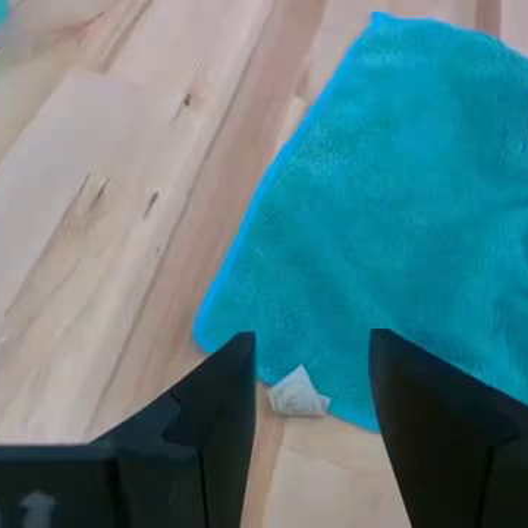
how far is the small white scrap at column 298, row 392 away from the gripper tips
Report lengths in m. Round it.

0.10

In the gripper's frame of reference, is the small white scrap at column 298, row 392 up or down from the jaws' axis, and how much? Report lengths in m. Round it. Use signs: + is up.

-0.07

